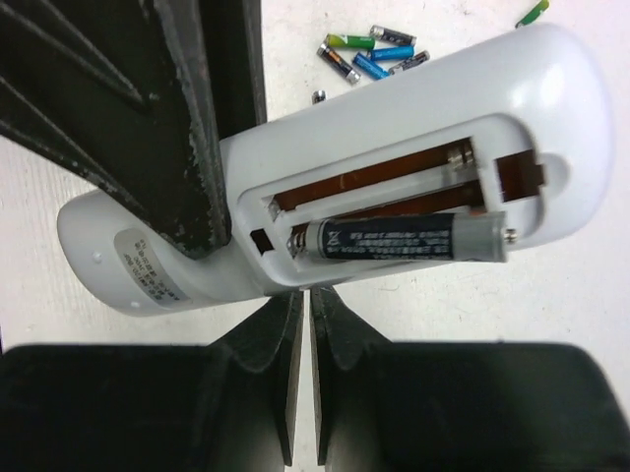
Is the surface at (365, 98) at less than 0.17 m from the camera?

Yes.

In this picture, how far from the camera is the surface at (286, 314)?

10.2 cm.

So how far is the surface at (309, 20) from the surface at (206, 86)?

29.9 cm.

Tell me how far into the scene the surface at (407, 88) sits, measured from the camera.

7.7 cm.

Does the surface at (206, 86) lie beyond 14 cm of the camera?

No.

